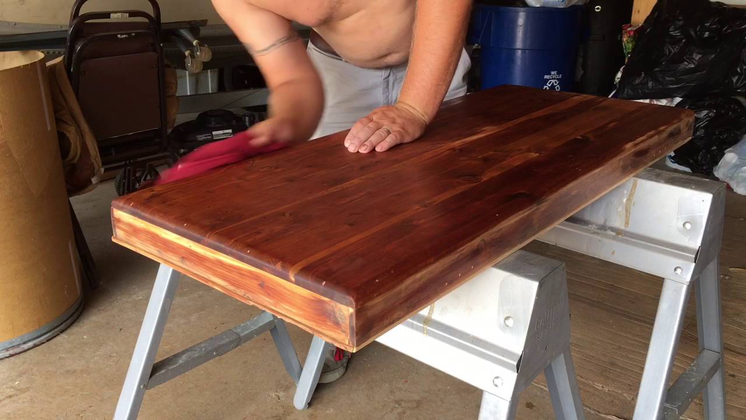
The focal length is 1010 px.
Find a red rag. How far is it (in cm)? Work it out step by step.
Location: (215, 157)
Edges: (155, 181), (284, 145)
Span in pixels = sqrt((284 - 155)^2 + (181 - 145)^2) = 134 px
True span: about 24.7 cm
Depth = focal length * true span / span in pixels = 1010 * 24.7 / 134 = 186.2 cm
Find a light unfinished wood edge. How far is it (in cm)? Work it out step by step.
Location: (239, 280)
Edges: (113, 222), (353, 332)
Span in pixels = sqrt((353 - 113)^2 + (332 - 222)^2) = 264 px
True span: about 40.0 cm
Depth = focal length * true span / span in pixels = 1010 * 40.0 / 264 = 153.0 cm
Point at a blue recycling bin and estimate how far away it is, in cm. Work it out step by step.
Location: (527, 45)
Edges: (468, 37), (576, 51)
Span in pixels = sqrt((576 - 468)^2 + (51 - 37)^2) = 109 px
True span: about 52.5 cm
Depth = focal length * true span / span in pixels = 1010 * 52.5 / 109 = 486.5 cm
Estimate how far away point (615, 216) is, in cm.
220.4
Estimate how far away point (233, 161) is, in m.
1.91
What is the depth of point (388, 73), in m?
2.84
